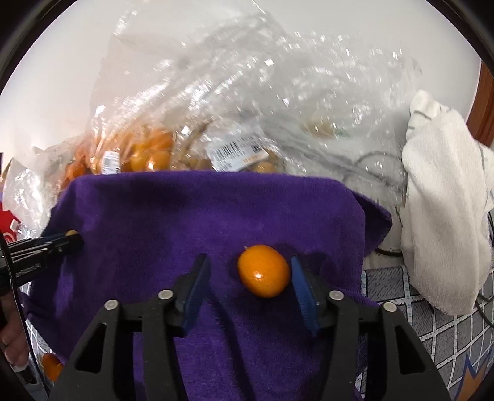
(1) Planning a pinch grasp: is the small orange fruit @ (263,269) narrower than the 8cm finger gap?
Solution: Yep.
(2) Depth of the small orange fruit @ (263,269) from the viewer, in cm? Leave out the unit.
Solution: 11.0
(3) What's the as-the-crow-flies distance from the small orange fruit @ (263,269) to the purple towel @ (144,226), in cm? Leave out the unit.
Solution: 12.5
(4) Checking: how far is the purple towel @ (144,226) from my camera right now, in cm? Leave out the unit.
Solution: 16.5
